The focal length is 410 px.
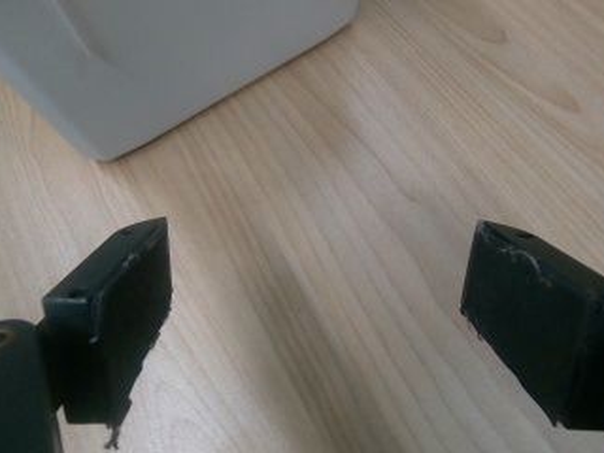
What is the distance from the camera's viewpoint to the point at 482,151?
0.19m

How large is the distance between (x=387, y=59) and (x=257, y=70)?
0.224 ft

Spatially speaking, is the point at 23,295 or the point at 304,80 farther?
the point at 304,80

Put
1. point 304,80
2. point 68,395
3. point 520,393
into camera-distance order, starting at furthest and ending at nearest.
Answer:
point 304,80
point 520,393
point 68,395

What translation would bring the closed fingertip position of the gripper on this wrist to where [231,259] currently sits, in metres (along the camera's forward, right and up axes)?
(0.061, -0.032, -0.008)

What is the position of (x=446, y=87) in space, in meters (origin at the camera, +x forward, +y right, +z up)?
(0.206, 0.071, 0.068)

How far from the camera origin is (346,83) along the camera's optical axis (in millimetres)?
206

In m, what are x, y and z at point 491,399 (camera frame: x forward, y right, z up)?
(0.157, 0.071, -0.065)

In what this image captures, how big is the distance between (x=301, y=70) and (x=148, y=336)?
0.17 metres

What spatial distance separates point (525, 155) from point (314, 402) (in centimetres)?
14.4

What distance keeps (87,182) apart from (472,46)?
0.667ft

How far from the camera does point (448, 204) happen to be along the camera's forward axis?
0.18m

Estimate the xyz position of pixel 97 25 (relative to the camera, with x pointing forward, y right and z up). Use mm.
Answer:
(125, -65, 64)

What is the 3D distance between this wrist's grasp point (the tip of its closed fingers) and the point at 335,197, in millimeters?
76

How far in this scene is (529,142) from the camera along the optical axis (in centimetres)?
19.6

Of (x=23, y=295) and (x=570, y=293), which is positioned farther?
(x=23, y=295)

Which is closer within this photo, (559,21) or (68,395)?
(68,395)

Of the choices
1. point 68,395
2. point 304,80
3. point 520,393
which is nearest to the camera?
point 68,395

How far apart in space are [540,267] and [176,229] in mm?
142

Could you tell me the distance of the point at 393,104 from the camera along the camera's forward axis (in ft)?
0.66

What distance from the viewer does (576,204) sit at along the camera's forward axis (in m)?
0.18

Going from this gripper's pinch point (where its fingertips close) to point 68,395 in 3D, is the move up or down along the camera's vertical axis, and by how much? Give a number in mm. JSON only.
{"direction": "down", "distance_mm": 22}

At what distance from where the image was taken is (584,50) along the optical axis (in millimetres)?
215

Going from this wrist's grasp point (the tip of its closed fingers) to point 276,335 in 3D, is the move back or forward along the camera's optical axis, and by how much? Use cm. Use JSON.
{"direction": "forward", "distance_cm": 5.1}

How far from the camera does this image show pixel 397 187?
0.19 meters

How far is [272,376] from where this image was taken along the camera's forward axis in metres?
0.16

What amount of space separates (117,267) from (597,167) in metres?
0.21
